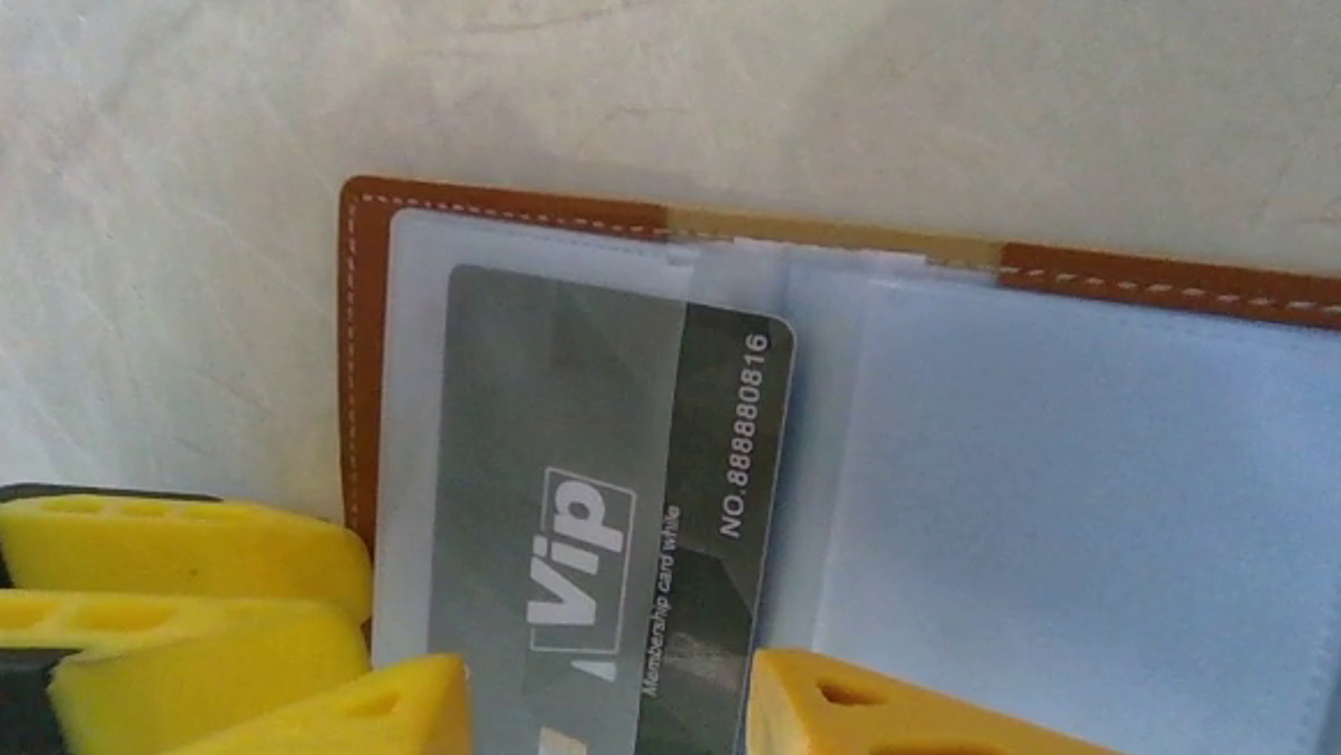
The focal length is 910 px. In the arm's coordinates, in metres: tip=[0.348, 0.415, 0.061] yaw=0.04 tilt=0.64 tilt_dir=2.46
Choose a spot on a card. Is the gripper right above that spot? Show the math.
Card: pixel (605, 541)
Where the gripper would land: (737, 600)
Gap right in the image ~ -0.019 m
Gap up in the image ~ 0.007 m
Image right, in the arm's axes = (cos(yaw), sin(yaw)) = (cos(0.04), sin(0.04)) = (0.999, 0.040)
Image up, in the arm's axes = (-sin(yaw), cos(yaw)) = (-0.040, 0.999)
Move = gap right * image right + gap up * image up = -0.019 * (0.999, 0.040) + 0.007 * (-0.040, 0.999) = (-0.019, 0.006) m
New position = tip + move = (0.348, 0.415) + (-0.019, 0.006) = (0.329, 0.421) m
Distance to move = sqrt((-0.019)**2 + 0.006**2) = 0.01992 m
Lined up (within 0.02 m)? 0.01992 < 0.02, so yes
